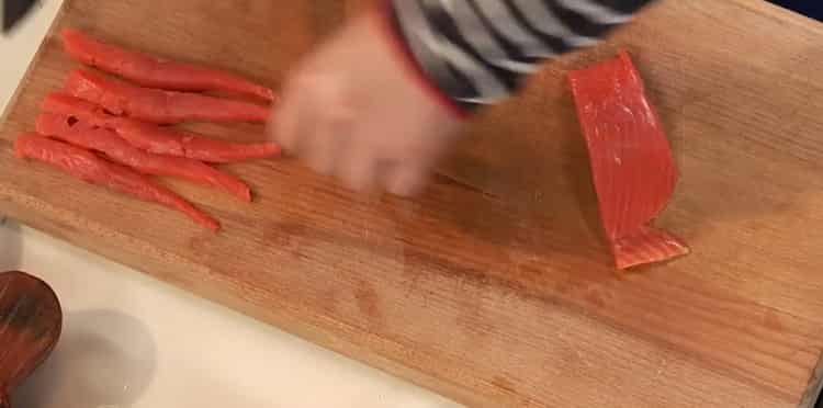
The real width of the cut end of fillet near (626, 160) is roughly 4.5 cm.
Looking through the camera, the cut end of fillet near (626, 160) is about 99.6 cm away.
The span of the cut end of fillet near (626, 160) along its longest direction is 11.5 cm.
